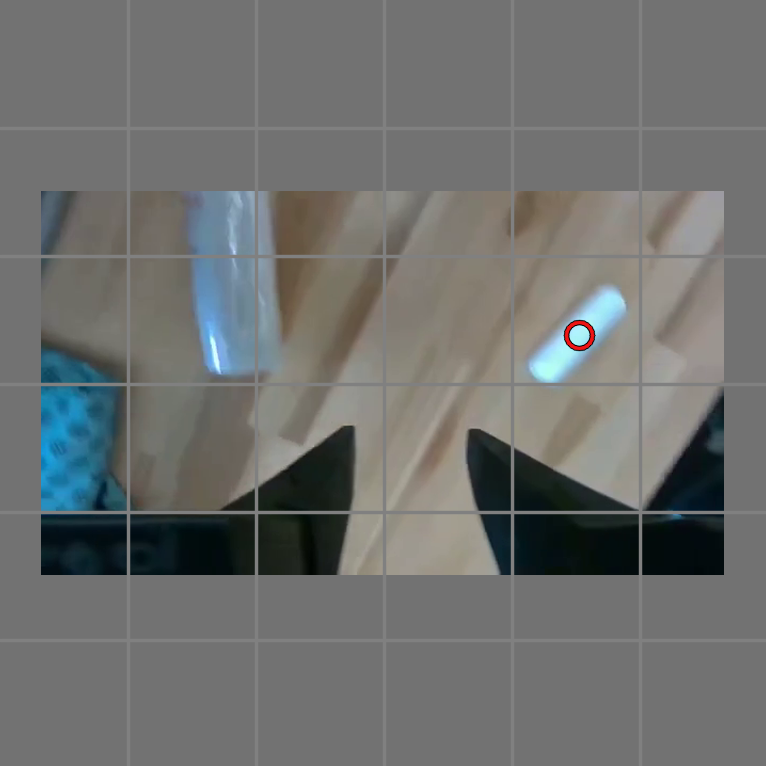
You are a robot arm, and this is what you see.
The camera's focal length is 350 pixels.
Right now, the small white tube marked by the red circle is 21 centimetres from the gripper tips.
